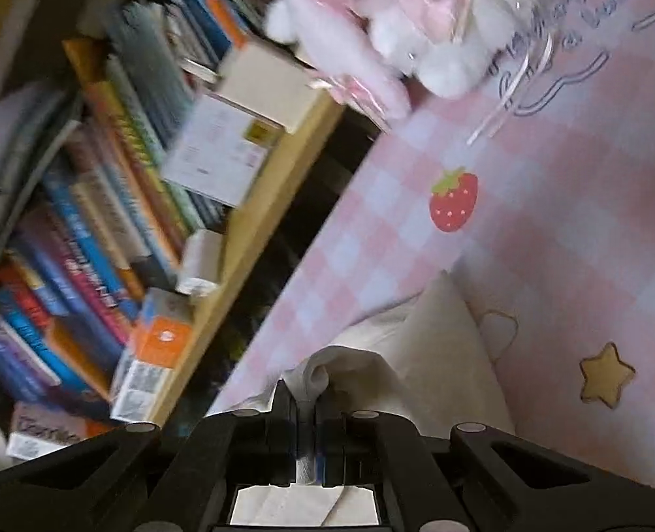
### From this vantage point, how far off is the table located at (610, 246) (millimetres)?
approximately 180 millimetres

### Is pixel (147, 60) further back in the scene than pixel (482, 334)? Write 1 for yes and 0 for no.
1

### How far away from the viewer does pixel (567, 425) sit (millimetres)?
approximately 172 millimetres

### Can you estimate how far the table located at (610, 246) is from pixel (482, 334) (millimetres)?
approximately 75 millimetres

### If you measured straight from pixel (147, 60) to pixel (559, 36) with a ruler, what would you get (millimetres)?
approximately 308 millimetres

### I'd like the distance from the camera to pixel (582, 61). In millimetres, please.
approximately 212 millimetres

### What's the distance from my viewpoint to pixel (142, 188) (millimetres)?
approximately 413 millimetres

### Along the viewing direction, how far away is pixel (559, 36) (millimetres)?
approximately 228 millimetres

